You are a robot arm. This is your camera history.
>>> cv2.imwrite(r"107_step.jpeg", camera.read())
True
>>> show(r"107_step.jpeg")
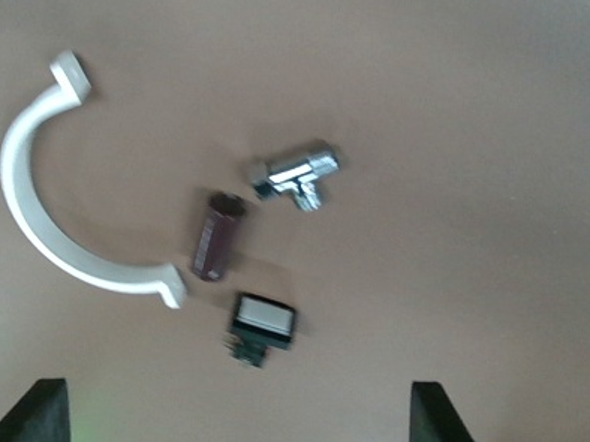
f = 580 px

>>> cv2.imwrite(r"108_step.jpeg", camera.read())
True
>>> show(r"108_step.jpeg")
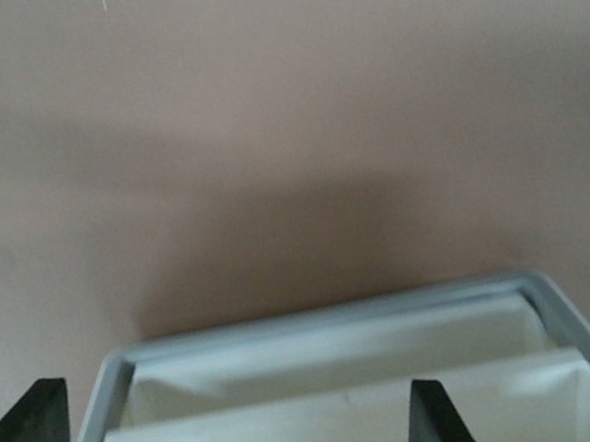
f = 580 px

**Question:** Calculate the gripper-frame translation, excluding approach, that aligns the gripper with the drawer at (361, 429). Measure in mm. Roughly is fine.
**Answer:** Move the gripper 54 millimetres to the right and 69 millimetres down.

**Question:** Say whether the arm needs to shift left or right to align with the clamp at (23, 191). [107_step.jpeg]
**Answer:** Should be left.

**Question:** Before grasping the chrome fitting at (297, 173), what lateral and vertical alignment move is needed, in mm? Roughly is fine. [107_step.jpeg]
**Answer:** It needs 24 millimetres to the right and 56 millimetres up.

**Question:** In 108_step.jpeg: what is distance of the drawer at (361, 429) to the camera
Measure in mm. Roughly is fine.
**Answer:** It's roughly 296 millimetres from the lens.

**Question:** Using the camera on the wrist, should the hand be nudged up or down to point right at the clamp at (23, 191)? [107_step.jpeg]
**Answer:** Move up in the image.

